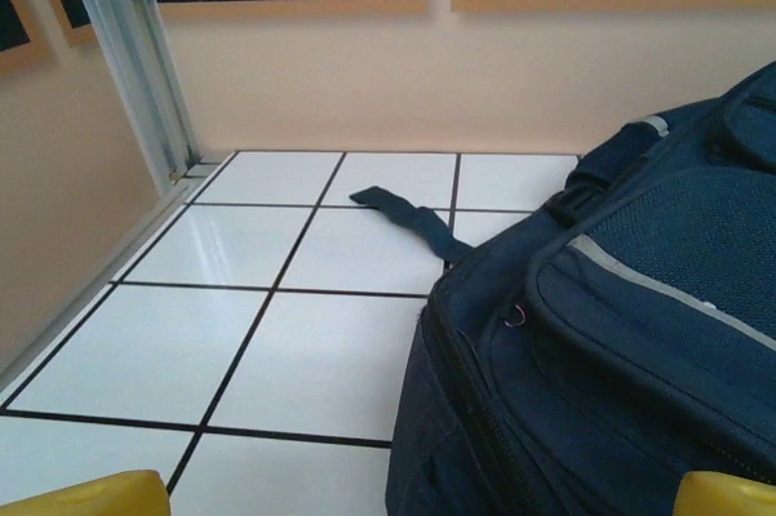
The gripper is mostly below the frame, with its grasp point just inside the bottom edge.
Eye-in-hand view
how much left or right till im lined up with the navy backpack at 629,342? 6.8cm right
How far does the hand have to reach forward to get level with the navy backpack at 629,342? 7.4cm
